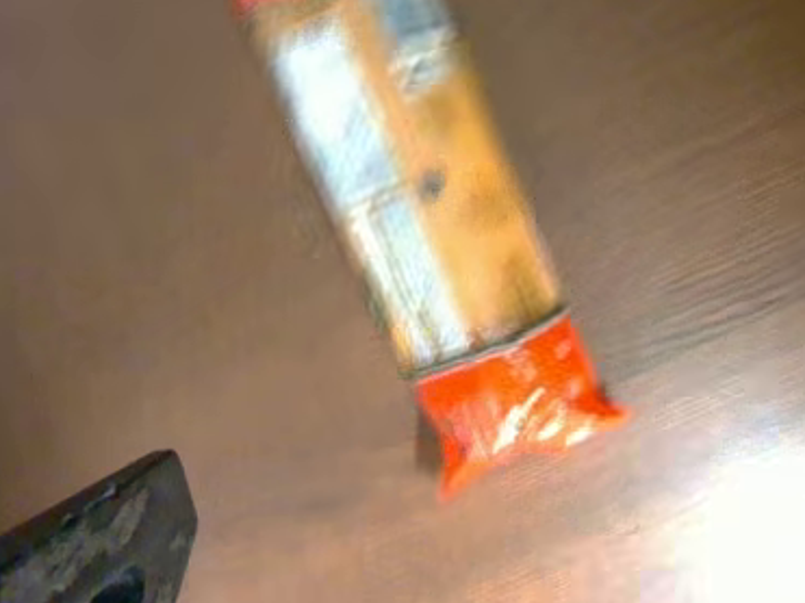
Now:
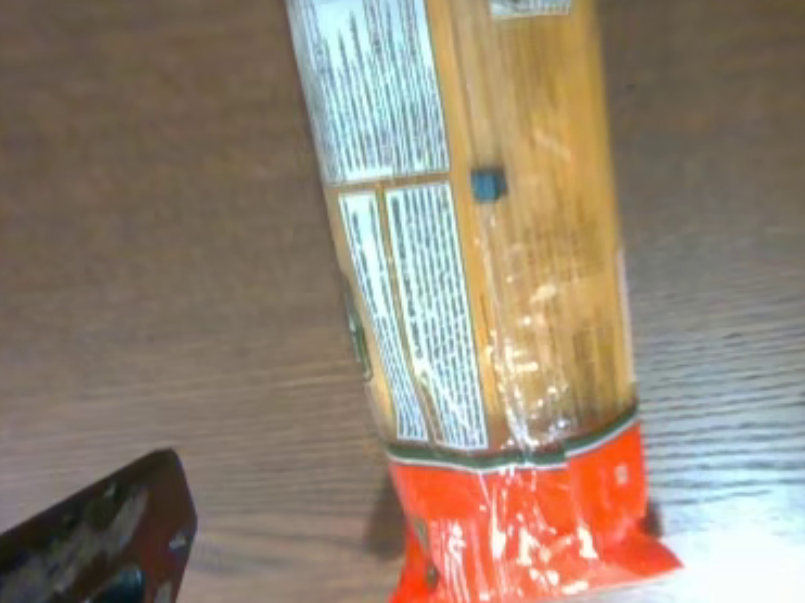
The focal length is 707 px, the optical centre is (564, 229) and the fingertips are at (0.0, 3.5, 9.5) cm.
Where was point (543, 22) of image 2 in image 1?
[441, 81]
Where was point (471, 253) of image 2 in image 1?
[429, 229]
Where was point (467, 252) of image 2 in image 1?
[427, 230]
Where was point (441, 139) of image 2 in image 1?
[396, 167]
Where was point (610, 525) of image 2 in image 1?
[565, 385]
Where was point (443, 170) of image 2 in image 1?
[401, 186]
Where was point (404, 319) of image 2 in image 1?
[401, 287]
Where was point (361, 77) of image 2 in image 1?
[343, 145]
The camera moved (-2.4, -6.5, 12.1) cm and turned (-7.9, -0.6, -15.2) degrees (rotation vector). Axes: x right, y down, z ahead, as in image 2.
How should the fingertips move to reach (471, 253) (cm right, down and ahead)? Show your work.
In image 1: (429, 229)
Lens distortion: small
Corrected for the turn = (429, 229) rotated by (7.9, 0.6, 15.2) degrees = (453, 97)
Parallax in y = 97 − 253 = -156 px
Pixels from centre = 97 − 229 = -132 px
Depth = (focal length × move down − pixels from centre × move ahead) / parallax = (707 × (-6.5) − (-132) × 12.1) / (-156) = (-4595.5 − (-1597.2)) / (-156) = -2998.3 / (-156) = 19.2 cm
Right of the camera = (x − centre x) × depth / focal length = (471 − 564) × 19.2 / 707 = -2.5 cm
Down from the camera = (y − centre y) × depth / focal length = (253 − 229) × 19.2 / 707 = 0.7 cm
Offset = (right, down, depth) − fingertips = (-2.5, 0.7, 19.2) − (0.0, 3.5, 9.5) = (-2.5, -2.8, 9.7) cm
Between the fingers? no
